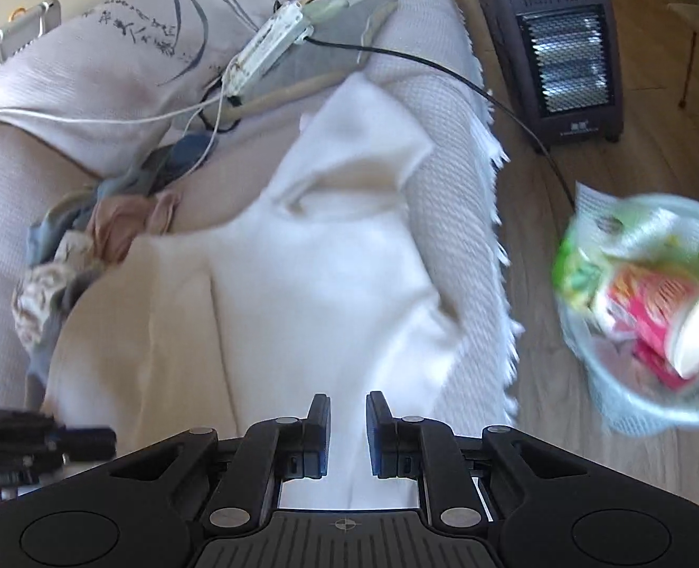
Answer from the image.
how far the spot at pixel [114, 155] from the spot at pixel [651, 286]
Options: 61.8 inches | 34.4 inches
34.4 inches
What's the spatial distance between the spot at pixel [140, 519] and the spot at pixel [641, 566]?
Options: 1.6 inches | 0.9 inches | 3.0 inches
3.0 inches
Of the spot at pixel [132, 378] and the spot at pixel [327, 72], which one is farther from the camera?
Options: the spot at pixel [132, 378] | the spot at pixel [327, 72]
the spot at pixel [327, 72]
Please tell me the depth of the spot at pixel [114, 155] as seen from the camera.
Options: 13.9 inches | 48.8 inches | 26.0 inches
26.0 inches
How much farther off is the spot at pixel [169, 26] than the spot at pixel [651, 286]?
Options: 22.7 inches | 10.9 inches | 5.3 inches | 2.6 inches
22.7 inches
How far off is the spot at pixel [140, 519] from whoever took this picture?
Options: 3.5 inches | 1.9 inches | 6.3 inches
1.9 inches
